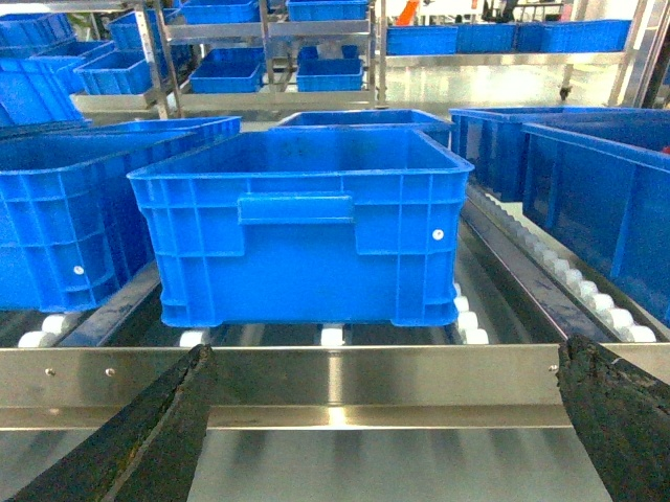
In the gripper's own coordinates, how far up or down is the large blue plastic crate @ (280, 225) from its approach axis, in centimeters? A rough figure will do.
down by 10
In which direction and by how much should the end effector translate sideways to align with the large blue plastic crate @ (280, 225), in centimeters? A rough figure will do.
left by 7
